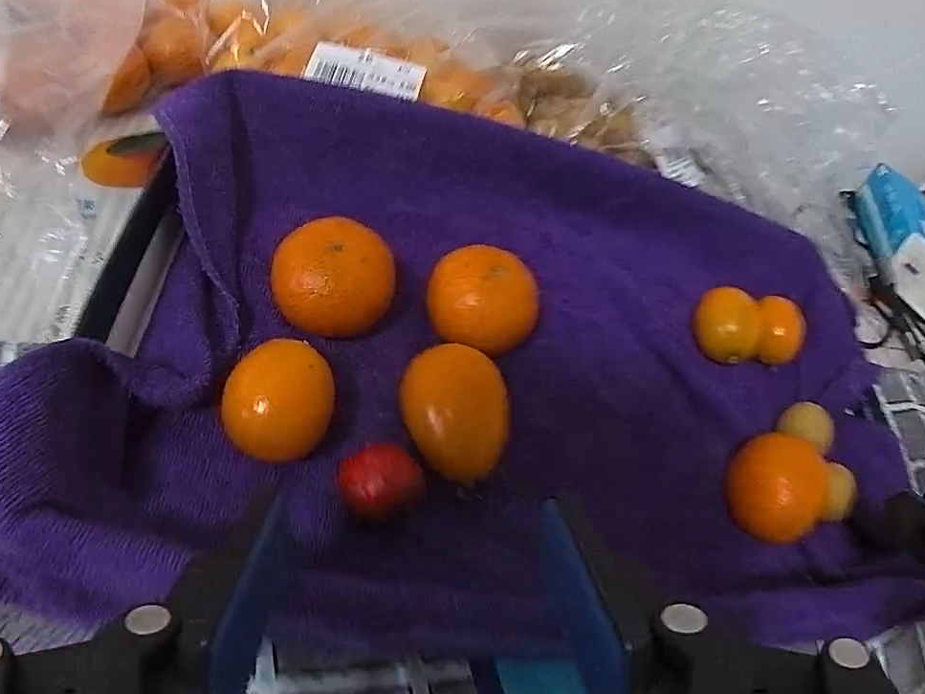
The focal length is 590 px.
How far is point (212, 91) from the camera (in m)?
0.212
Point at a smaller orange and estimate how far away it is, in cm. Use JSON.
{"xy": [783, 327], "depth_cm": 23.6}
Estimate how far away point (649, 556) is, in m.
0.180
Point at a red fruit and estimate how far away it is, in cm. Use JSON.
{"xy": [379, 479], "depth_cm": 15.1}
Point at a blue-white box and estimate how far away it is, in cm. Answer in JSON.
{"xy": [911, 237], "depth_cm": 33.1}
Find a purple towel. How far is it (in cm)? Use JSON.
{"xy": [98, 466], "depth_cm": 13.5}
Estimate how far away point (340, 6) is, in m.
0.260
